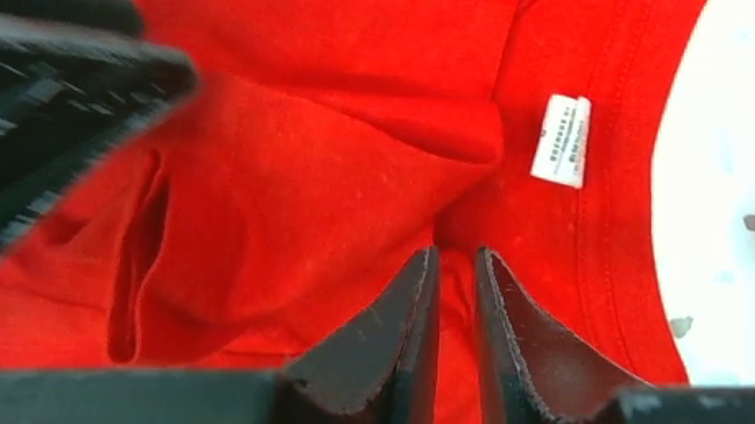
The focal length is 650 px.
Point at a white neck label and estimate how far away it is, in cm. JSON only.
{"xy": [561, 140], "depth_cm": 19.3}
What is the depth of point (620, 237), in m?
0.21
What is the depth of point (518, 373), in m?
0.08
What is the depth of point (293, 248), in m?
0.20
